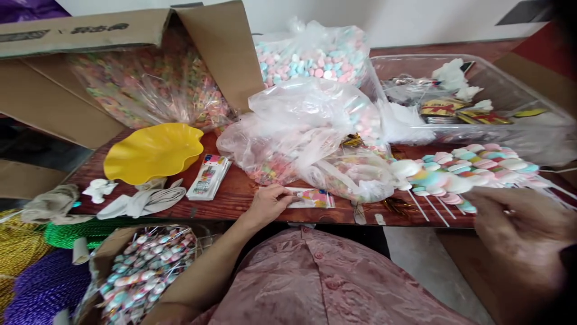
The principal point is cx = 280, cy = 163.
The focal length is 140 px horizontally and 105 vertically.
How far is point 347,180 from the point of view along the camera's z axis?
304 millimetres

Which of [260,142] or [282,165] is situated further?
[282,165]

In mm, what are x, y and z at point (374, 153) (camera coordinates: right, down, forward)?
(240, -35, 361)

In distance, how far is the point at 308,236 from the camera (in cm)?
32.3

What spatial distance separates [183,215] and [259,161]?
267mm

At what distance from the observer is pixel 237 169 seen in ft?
1.36

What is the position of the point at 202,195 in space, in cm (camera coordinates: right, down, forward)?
(-18.9, 10.1, 34.3)

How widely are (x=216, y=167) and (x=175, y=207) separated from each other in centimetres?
17.5

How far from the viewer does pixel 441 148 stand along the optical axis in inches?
17.13

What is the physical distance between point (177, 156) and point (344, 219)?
1.776ft

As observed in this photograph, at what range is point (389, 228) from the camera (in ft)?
2.63

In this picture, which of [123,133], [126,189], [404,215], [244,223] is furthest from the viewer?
[123,133]

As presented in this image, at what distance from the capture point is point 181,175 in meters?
0.42

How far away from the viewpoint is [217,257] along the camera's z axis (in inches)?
9.60

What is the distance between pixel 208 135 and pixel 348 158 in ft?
1.52

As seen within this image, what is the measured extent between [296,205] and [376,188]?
18.0 centimetres

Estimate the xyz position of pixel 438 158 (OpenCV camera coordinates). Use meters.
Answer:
(0.389, -0.018, 0.347)

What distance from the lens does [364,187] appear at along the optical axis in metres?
0.28

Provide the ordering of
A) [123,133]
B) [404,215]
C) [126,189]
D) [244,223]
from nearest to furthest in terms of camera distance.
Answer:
[244,223], [404,215], [126,189], [123,133]

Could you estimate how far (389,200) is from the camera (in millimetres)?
329

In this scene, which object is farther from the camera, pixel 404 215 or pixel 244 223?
pixel 404 215

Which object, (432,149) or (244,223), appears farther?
(432,149)

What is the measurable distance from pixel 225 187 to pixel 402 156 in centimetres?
51.8
